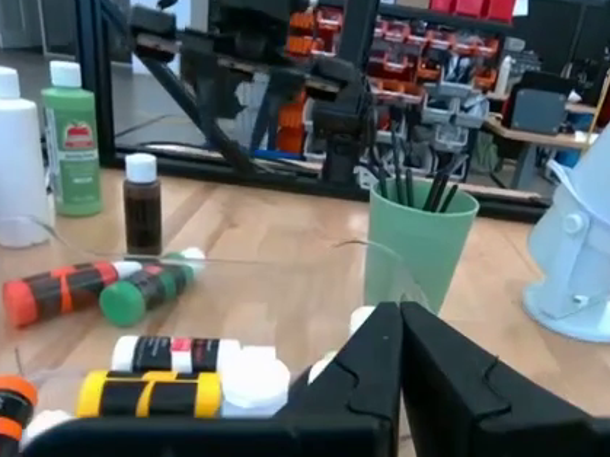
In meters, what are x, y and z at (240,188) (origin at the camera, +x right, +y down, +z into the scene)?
(-0.090, -0.057, 0.696)

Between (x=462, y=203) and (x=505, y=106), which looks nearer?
(x=462, y=203)

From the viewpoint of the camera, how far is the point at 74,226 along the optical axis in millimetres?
535

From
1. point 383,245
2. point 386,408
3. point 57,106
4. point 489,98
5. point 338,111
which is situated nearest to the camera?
point 386,408

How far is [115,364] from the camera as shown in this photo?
290 millimetres

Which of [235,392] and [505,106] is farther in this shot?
[505,106]

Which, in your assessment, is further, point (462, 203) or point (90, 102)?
point (90, 102)

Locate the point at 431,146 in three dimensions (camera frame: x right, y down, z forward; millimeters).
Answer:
(572, -369, 2094)

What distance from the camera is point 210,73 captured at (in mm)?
381

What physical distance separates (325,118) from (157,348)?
45.2 cm

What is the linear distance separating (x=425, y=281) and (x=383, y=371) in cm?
29.7

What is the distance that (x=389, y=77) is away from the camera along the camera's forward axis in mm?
2137

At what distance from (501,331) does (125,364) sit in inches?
12.10

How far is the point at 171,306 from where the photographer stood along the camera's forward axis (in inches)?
15.96

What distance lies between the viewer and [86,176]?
542 millimetres

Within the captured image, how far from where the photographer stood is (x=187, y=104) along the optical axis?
664mm

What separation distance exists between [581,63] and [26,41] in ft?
16.389

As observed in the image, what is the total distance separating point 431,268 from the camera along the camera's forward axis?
0.347 m

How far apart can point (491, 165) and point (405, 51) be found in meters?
1.487

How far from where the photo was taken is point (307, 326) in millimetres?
392

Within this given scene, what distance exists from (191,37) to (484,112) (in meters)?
1.857

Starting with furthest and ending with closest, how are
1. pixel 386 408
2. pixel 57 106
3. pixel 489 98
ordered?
pixel 489 98, pixel 57 106, pixel 386 408

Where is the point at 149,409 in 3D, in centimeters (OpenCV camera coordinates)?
(-8.2, 9.6, 25.6)
